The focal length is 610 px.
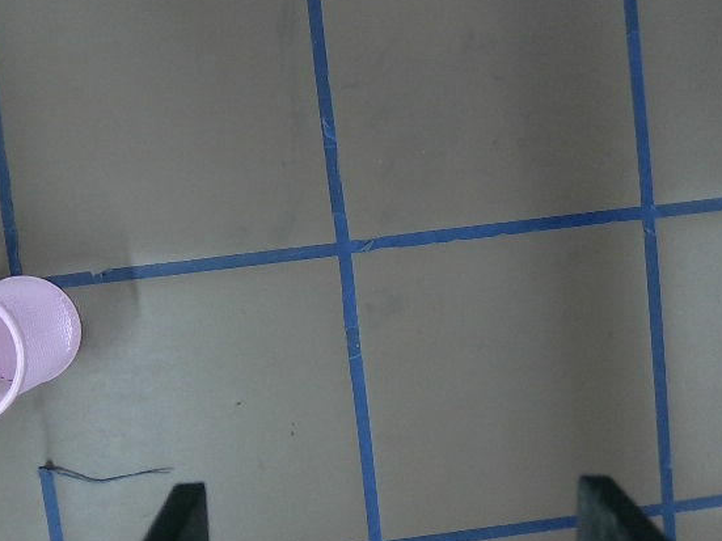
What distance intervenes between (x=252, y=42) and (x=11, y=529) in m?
0.419

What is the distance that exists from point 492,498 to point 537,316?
15.1cm

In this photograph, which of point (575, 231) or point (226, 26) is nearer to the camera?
point (226, 26)

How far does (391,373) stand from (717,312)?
0.872 ft

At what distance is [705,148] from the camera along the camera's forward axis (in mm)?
478

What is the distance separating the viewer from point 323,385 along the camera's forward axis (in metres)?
0.472

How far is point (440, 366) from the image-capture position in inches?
18.78

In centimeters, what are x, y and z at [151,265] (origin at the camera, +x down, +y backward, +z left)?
(-0.4, -45.7, 15.9)

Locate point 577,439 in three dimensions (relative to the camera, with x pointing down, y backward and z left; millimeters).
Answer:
(135, -489, -173)

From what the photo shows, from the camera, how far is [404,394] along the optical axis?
477 mm

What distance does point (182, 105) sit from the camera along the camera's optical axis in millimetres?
450

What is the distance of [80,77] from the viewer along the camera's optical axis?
443mm

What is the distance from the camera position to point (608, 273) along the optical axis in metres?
0.480

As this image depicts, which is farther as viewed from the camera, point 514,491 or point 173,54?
point 514,491

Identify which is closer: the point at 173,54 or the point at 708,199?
the point at 173,54

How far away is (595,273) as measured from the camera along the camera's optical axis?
480 millimetres

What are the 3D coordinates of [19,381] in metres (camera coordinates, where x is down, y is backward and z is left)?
(0.067, -0.359, 0.206)

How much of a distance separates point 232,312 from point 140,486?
0.155 m

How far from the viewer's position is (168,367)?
1.520ft

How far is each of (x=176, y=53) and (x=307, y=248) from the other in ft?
0.572

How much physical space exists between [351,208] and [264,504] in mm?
243
